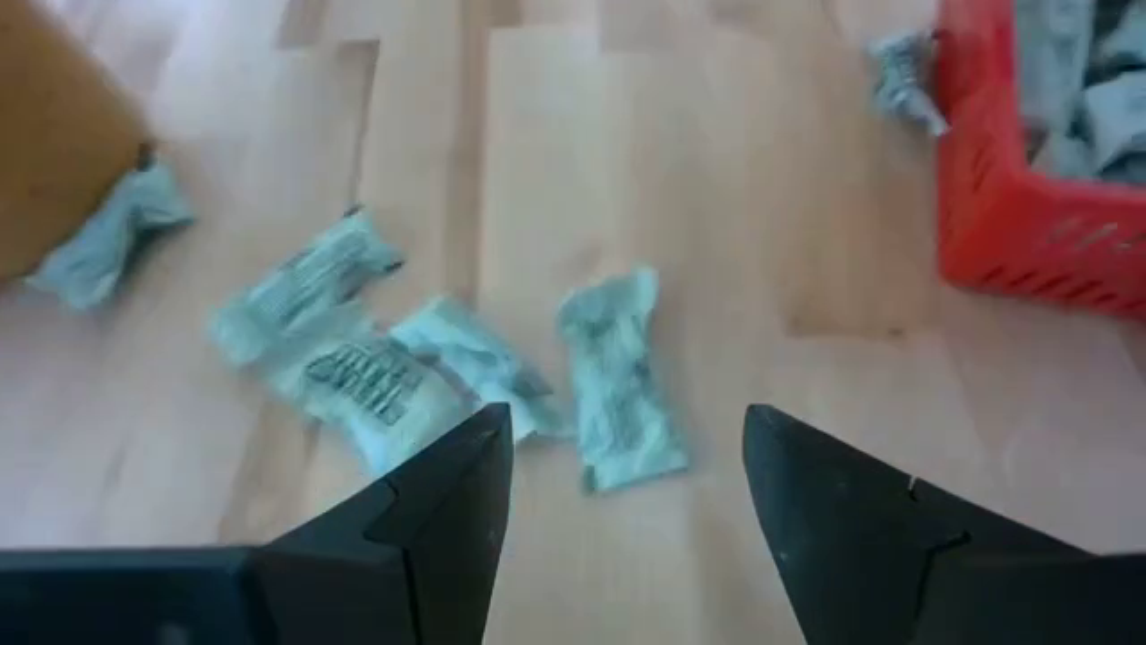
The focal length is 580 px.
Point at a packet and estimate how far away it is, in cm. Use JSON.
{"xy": [631, 447], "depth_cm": 14.7}
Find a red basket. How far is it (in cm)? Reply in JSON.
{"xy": [1041, 233], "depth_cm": 12.7}
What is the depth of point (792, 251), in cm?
17.5
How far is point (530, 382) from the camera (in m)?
0.153
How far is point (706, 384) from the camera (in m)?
0.158
